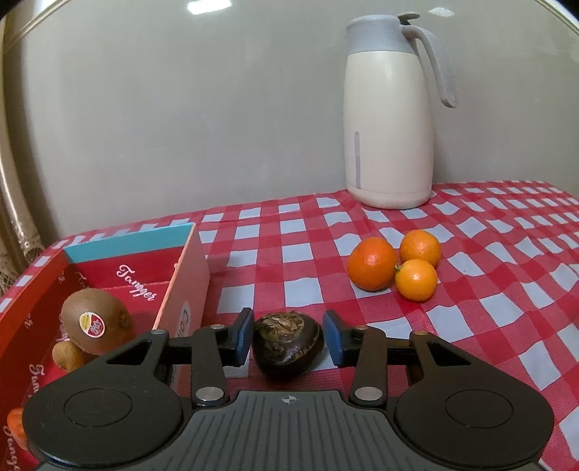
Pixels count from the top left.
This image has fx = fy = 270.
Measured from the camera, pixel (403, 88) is 26.1 centimetres away.
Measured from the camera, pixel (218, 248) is 30.3 centimetres away.
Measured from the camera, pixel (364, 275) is 19.9 centimetres away.
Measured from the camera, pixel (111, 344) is 14.9 centimetres away.
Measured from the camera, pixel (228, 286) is 23.9 centimetres away.
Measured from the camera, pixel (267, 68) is 36.1 centimetres away.
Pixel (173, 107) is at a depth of 37.9 centimetres.
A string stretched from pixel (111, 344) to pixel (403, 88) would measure 38.2 centimetres.
